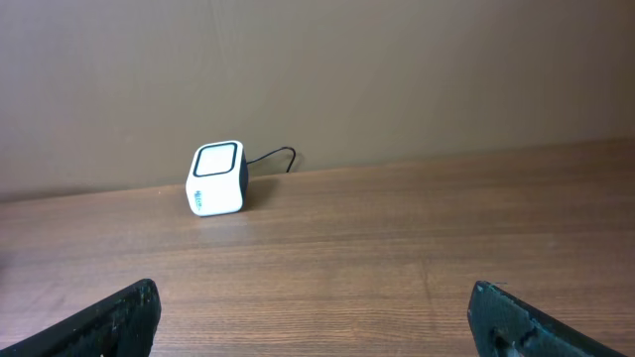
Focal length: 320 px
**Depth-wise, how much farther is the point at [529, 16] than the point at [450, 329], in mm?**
222

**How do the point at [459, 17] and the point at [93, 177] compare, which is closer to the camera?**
point at [459, 17]

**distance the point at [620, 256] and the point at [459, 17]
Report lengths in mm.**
396

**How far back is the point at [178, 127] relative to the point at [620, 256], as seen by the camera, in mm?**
313

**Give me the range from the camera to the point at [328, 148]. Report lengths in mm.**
633

